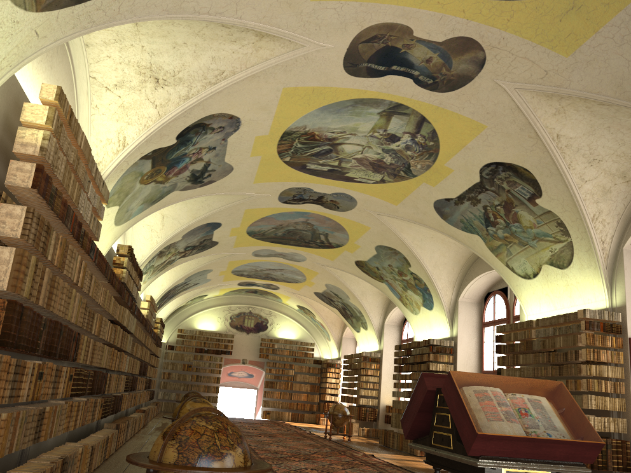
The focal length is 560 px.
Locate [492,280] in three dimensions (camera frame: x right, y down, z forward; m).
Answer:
(5.88, 1.45, 18.67)

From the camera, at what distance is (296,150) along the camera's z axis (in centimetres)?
1386

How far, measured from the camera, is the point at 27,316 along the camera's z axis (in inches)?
244

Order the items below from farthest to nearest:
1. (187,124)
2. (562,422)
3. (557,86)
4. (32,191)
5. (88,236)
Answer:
1. (187,124)
2. (557,86)
3. (88,236)
4. (32,191)
5. (562,422)

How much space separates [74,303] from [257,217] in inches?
429

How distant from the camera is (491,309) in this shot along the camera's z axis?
1903 centimetres

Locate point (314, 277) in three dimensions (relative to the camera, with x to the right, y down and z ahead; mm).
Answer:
(-47, 2004, 27474)

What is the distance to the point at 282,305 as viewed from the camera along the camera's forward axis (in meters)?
36.3

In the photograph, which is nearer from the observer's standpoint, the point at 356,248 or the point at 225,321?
the point at 356,248

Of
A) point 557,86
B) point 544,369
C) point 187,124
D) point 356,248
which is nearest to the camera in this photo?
point 557,86

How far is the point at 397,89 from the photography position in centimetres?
1100

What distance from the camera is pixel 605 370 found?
11.3 meters

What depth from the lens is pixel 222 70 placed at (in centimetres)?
976

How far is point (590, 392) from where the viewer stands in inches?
485

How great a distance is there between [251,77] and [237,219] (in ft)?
30.6

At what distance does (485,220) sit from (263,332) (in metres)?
23.2

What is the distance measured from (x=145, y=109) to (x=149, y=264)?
962cm

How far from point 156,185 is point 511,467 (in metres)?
10.1

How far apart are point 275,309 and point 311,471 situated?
79.0 feet

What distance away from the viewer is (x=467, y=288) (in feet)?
63.1

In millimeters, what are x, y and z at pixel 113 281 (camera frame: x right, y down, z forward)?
(-4297, 955, 11999)

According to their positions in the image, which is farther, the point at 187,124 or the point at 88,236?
the point at 187,124

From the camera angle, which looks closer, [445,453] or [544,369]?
[445,453]
